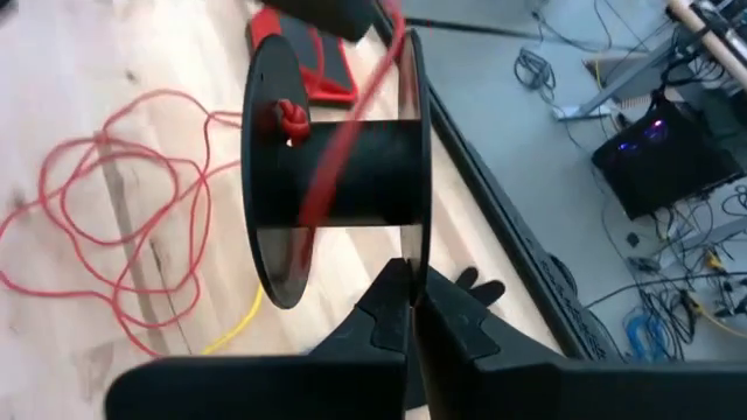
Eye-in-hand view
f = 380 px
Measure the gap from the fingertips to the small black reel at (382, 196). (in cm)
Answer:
3
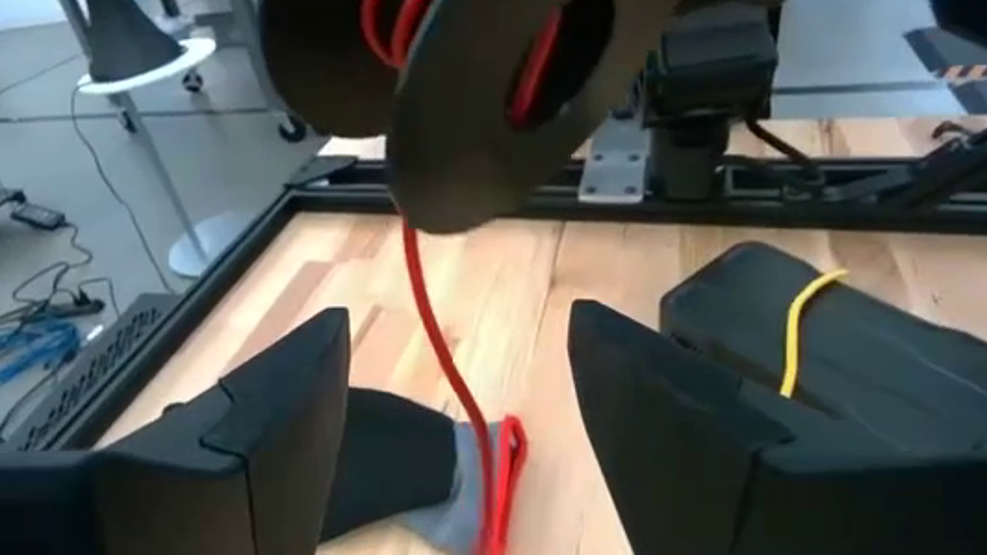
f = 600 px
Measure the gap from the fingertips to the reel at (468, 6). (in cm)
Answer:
6
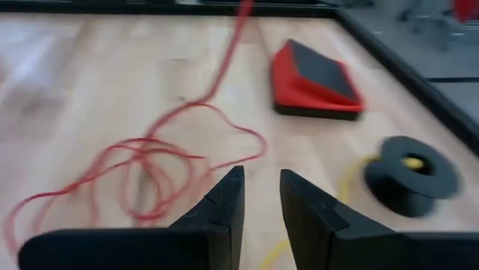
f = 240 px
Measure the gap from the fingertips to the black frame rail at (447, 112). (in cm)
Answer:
32
